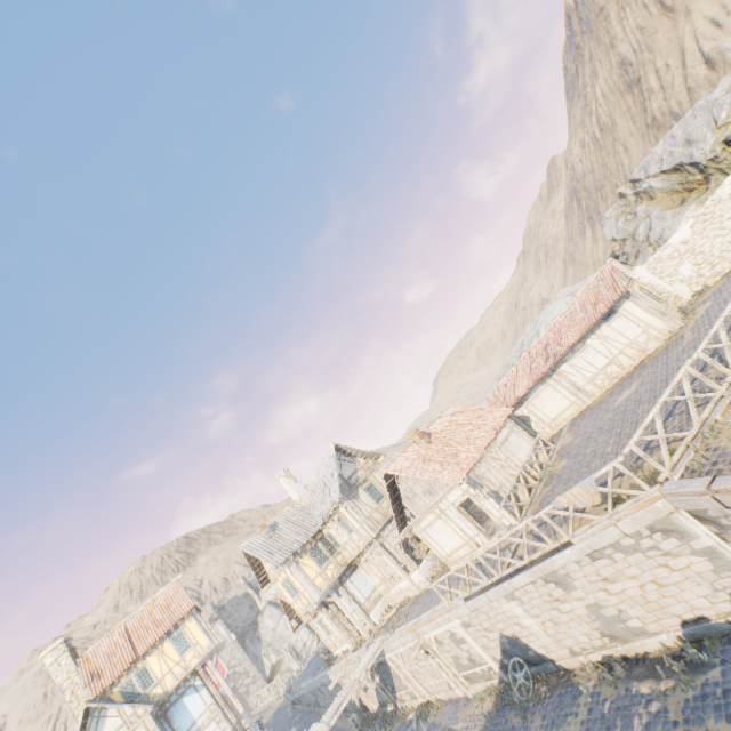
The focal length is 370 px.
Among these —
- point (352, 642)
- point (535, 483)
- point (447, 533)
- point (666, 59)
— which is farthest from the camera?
point (666, 59)

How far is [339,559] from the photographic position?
24.7 meters

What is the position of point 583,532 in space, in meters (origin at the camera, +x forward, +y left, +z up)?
(10.37, -6.17, -4.75)

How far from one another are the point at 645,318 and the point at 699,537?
42.6 ft

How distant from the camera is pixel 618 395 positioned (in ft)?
58.3

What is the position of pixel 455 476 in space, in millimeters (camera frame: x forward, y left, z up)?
(16453, -4036, -5013)

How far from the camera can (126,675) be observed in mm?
23422

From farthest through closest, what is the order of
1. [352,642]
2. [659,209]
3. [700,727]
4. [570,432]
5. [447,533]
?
[352,642] > [659,209] > [570,432] > [447,533] > [700,727]

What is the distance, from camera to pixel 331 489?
23484 millimetres

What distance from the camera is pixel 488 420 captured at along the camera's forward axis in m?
20.8

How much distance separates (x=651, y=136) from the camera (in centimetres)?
4147

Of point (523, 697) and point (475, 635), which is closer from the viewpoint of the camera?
point (523, 697)

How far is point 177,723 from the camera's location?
912 inches

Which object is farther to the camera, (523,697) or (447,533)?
(447,533)

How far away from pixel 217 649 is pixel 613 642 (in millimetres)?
25935

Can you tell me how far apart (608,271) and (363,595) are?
24.8 metres

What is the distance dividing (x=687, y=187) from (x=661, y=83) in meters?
29.6

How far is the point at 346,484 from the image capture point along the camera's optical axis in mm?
23781

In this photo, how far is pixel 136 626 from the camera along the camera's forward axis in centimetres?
2606

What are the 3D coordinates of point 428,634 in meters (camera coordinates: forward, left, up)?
(16.39, -2.84, -12.06)

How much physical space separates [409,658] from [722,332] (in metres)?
16.9

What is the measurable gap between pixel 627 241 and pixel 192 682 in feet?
139
